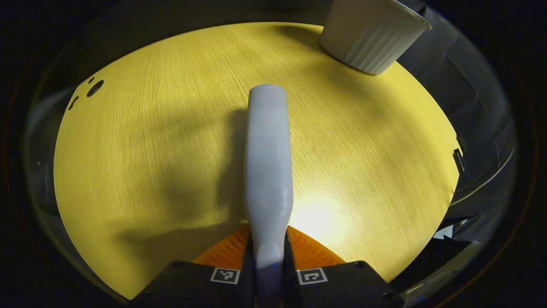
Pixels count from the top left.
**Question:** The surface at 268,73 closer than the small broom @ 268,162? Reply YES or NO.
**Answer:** NO.

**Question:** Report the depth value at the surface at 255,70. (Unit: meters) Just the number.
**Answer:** 0.206

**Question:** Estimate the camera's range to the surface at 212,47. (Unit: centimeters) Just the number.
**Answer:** 22.1

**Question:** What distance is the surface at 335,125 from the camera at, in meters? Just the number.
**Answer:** 0.191

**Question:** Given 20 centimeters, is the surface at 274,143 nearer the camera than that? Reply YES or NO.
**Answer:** YES.

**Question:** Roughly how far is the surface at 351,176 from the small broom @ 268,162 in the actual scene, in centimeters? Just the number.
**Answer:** 11.6

